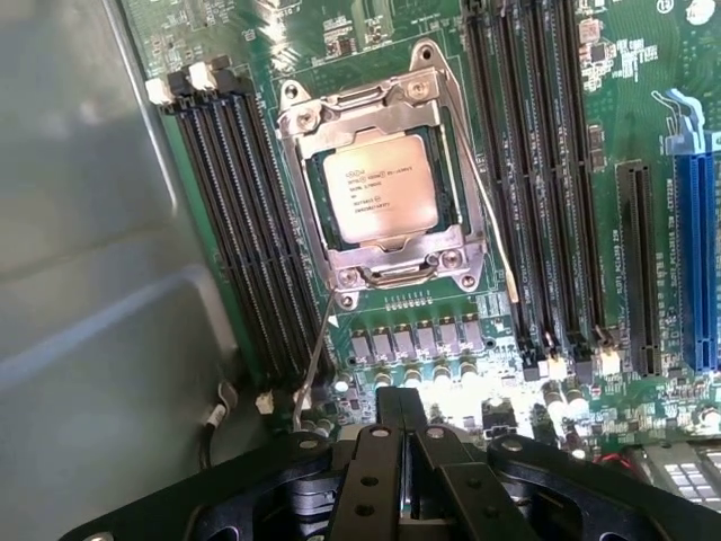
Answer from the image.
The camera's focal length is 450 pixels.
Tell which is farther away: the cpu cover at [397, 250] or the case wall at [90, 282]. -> the cpu cover
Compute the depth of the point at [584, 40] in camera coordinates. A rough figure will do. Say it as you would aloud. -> one hundred fifty-seven millimetres
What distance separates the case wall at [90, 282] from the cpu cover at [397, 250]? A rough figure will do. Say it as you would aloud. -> one hundred fifteen millimetres
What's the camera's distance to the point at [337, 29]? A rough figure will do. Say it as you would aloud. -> one hundred seventy-two millimetres
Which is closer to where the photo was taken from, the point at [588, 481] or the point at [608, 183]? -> the point at [588, 481]
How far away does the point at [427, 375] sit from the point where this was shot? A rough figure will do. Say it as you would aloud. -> two hundred thirteen millimetres
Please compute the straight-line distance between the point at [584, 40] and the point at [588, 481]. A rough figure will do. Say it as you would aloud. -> one hundred forty-eight millimetres
